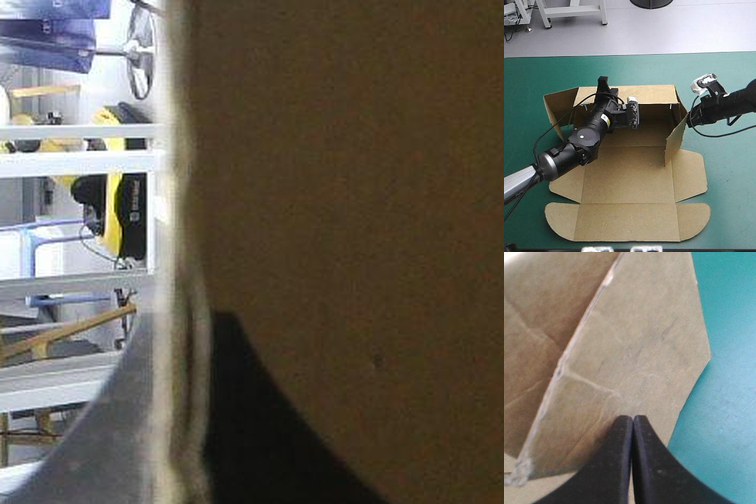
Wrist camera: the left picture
What depth does the camera see the point at <32, 47> at? A rough figure will do.

Measured from the camera, the point at <32, 47> is 2.7 m away.

distance from the point at <37, 445> to the point at <69, 465>? A rough figure will do.

Between the point at <37, 445> and the point at <69, 465>, the distance is 4.0 m.

Q: distance between the point at <46, 166> and the point at <32, 47>? A rough figure will do.

The Euclidean distance from the point at <46, 166> to the point at <32, 47> measures 0.9 m.

Say the depth of the point at <46, 166>. A rough figure will do.

From the look of it, the point at <46, 166> is 2.0 m from the camera.

